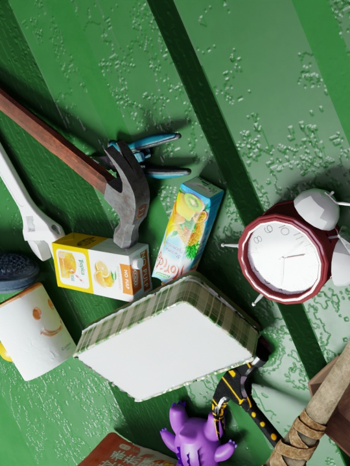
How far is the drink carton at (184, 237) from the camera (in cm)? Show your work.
Edges: (201, 177), (165, 283)
Actual size ~ 12.0 cm
Apparent size = sqrt((201 - 165)**2 + (283 - 177)**2) = 112 px
Focal length ~ 590 px
Distance from the camera = focal length * actual size / apparent size = 590 * 12.0 / 112 = 63.2 cm
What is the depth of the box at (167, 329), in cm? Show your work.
Edges: (99, 375), (237, 306)
Actual size ~ 17.4 cm
Apparent size = sqrt((237 - 99)**2 + (375 - 306)**2) = 154 px
Distance from the camera = focal length * actual size / apparent size = 590 * 17.4 / 154 = 66.7 cm
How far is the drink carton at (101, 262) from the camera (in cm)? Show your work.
Edges: (52, 259), (150, 274)
Actual size ~ 11.9 cm
Apparent size = sqrt((150 - 52)**2 + (274 - 259)**2) = 99 px
Distance from the camera = focal length * actual size / apparent size = 590 * 11.9 / 99 = 70.9 cm
